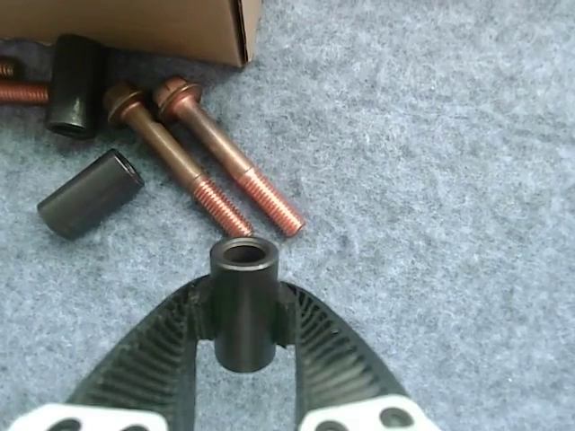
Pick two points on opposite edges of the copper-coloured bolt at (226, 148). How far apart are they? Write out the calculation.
Actual size ≈ 7.3 cm
Endpoints: (162, 85), (303, 225)
Size in the image = √((303 - 162)² + (225 - 85)²) = 199 px
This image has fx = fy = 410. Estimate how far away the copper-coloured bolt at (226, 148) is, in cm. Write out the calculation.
Depth = focal length · actual size / size in the image = 410 · 7.3 / 199 = 15.0 cm
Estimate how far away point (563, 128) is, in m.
0.163
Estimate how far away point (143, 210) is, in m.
0.157
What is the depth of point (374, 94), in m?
0.164
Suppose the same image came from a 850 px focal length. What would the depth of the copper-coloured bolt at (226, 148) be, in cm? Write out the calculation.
Depth = focal length · actual size / size in the image = 850 · 7.3 / 199 = 31.2 cm
